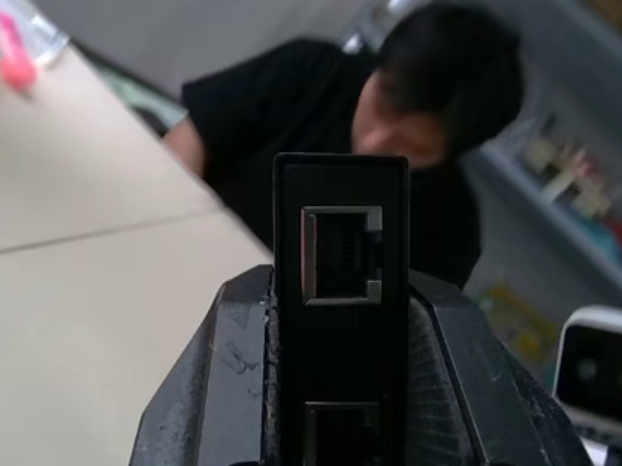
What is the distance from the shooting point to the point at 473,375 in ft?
0.22

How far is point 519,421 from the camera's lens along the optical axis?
2.51 inches

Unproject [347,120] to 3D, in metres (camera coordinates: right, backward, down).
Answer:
(0.053, -0.898, -0.169)

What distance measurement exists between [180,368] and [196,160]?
0.84 m

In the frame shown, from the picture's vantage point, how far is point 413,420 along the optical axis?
0.08 m

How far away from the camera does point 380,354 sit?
8.4 centimetres

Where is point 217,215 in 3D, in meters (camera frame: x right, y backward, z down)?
(-0.130, -0.814, -0.023)

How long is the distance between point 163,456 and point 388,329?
0.120ft

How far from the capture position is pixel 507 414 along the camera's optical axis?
0.06 m

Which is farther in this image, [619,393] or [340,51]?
[340,51]

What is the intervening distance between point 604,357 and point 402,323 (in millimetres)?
178

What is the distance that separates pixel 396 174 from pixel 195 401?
4.3cm

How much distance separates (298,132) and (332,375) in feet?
2.74

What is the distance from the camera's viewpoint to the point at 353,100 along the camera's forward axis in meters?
0.90

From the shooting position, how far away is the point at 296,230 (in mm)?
85

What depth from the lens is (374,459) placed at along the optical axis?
83 millimetres

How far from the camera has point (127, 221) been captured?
1.541 ft

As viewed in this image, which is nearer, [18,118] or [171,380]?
[171,380]

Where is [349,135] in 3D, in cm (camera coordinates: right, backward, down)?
(5.6, -89.6, -14.7)

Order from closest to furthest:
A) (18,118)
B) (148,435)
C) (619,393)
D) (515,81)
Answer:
(148,435)
(619,393)
(18,118)
(515,81)

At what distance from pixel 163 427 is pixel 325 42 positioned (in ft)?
3.01

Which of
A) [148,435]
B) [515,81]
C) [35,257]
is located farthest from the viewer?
[515,81]

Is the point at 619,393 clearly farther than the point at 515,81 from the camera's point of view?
No
